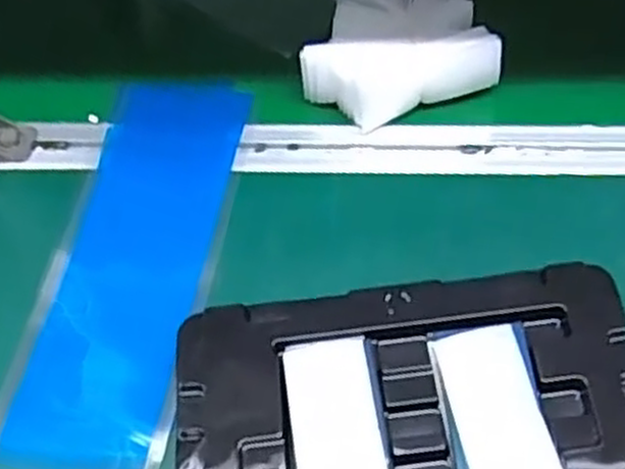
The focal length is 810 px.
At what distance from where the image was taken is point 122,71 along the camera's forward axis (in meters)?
0.82

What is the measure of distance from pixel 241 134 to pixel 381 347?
0.21 m

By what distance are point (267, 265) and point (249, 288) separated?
0.065 ft

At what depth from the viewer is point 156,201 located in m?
0.51

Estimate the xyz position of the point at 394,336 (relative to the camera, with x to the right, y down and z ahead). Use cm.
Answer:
(4.0, 5.0, 39.3)

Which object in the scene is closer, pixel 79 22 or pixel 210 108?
pixel 210 108

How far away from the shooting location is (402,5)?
0.53m

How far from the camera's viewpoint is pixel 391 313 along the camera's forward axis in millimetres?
397

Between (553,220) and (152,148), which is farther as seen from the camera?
(152,148)

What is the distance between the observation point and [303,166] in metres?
0.52

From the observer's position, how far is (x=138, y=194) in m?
0.51

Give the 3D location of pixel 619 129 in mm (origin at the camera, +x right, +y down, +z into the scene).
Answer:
(200, -68, 517)

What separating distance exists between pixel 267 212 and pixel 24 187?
0.525ft

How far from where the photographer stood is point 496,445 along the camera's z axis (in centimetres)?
35.8

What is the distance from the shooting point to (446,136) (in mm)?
524

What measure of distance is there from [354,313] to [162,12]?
0.52 m

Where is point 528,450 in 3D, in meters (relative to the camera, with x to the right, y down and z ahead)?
(0.096, 0.096, 0.355)

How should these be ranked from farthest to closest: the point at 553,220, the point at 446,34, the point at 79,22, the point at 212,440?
the point at 79,22 > the point at 446,34 > the point at 553,220 > the point at 212,440

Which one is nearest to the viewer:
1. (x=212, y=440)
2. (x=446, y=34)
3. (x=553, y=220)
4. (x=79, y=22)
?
(x=212, y=440)

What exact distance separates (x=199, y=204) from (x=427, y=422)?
20.8 cm

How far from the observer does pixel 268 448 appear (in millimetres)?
368

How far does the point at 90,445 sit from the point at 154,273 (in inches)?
4.14

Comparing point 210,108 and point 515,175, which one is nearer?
point 515,175
